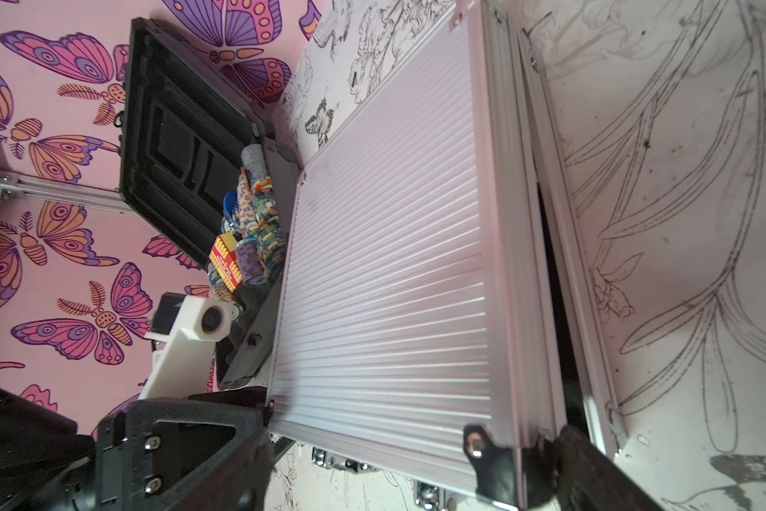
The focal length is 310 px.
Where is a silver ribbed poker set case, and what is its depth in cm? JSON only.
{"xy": [417, 376], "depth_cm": 12.7}
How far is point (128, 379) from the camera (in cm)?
65.5
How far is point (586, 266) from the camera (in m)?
0.160
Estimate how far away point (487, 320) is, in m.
0.106
